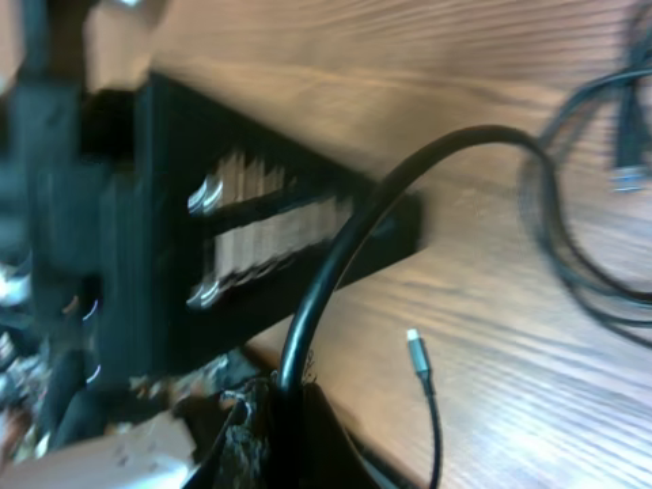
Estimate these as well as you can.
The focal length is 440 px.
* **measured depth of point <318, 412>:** 7.6 centimeters.
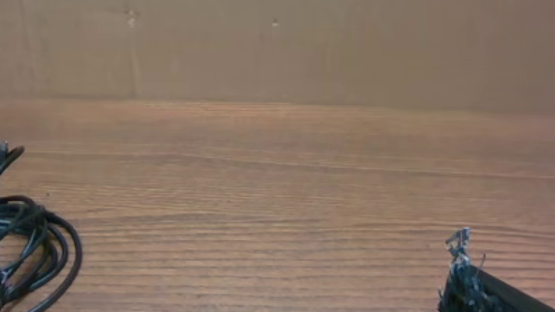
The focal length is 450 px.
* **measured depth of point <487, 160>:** 52.5 centimeters.
